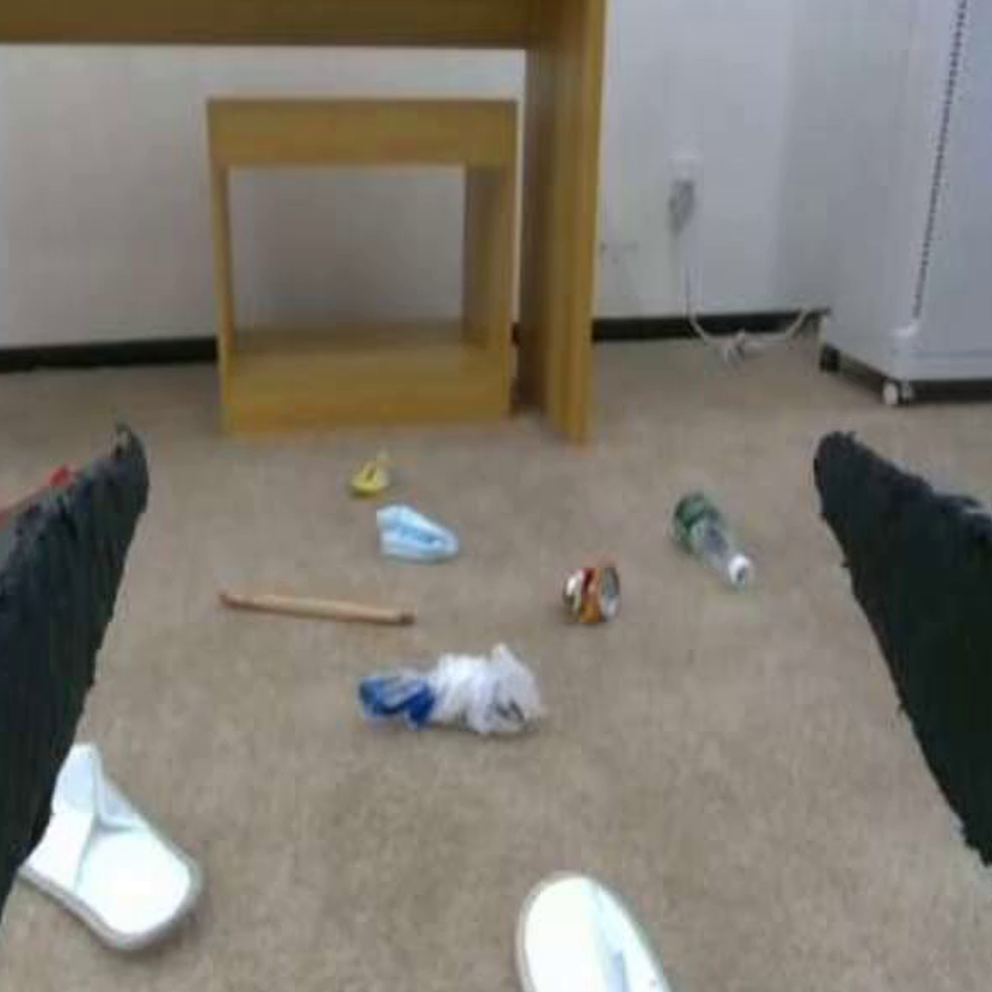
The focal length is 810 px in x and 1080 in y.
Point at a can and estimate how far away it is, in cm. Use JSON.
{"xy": [590, 597], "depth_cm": 104.5}
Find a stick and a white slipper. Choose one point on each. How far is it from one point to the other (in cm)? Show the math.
Stick: at (295, 605), depth ≈ 107.4 cm
White slipper: at (103, 861), depth ≈ 70.3 cm
Difference across the image ≈ 16.5 cm
Depth difference = 107.4 - 70.3 = 37.1 cm
Distance = √(difference across the image² + depth difference²) = √(16.5² + 37.1²) = 40.6 cm
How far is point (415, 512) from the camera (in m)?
1.21
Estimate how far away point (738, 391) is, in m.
1.88
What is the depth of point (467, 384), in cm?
167.5
